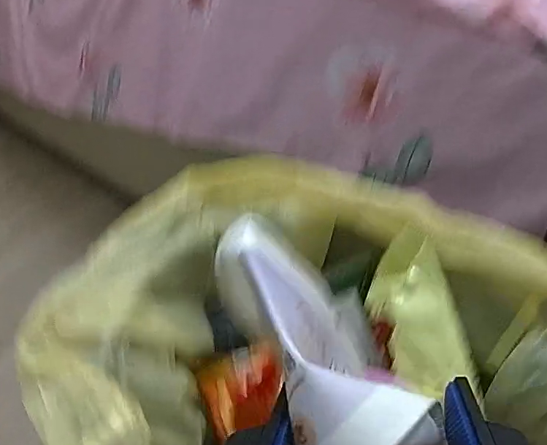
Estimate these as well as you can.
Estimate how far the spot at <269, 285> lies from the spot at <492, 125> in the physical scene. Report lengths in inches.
17.3 inches
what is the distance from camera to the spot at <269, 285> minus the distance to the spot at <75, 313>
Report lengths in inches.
-1.8 inches
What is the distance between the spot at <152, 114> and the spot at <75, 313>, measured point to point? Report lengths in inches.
25.9 inches
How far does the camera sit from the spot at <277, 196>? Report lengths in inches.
9.4 inches
